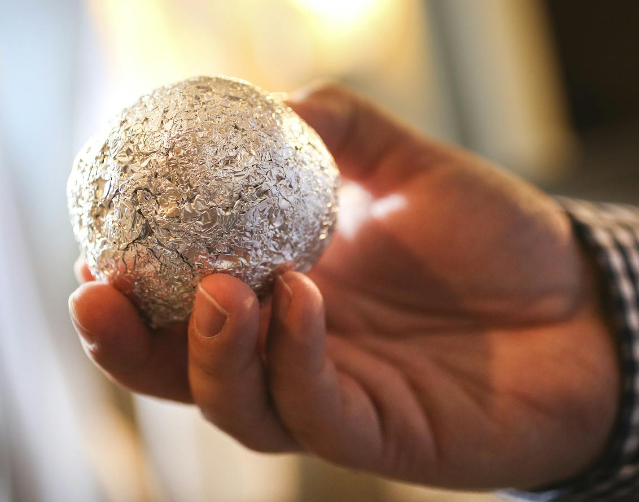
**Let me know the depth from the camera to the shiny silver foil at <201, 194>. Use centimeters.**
Approx. 19 centimeters

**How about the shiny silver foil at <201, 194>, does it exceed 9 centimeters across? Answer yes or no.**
No

